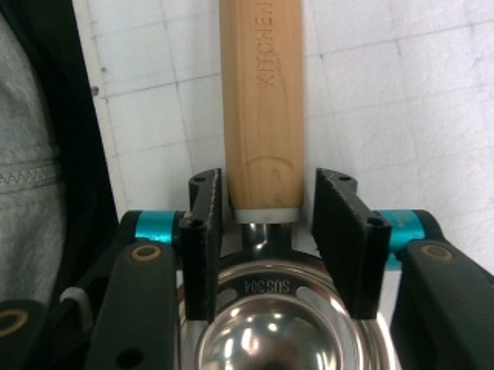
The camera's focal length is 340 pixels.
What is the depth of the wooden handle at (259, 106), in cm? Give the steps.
Real span ≈ 2.1 cm
Opposite edges: (224, 107), (303, 105)
Span in pixels = √((303 - 224)² + (107 - 105)²) = 79 px
Depth = focal length × real span / span in pixels = 340 × 2.1 / 79 = 9.0 cm
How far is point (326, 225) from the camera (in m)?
0.085
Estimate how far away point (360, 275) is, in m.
0.069
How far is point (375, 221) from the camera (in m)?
0.069
